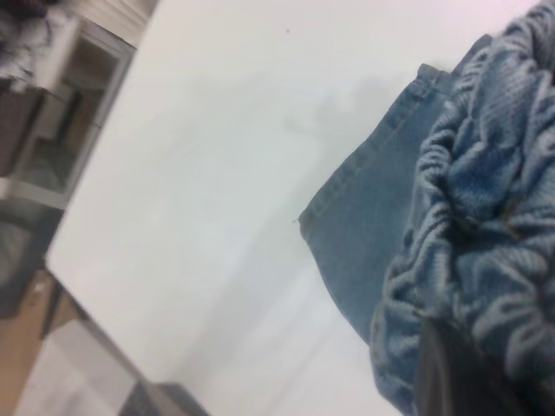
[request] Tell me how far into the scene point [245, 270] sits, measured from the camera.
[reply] 21.3 in, roughly.
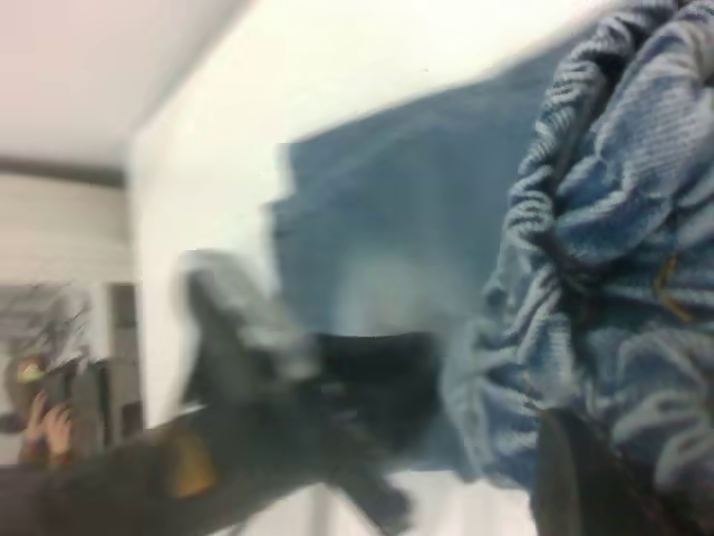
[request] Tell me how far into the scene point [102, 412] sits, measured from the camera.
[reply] 70.4 in, roughly.
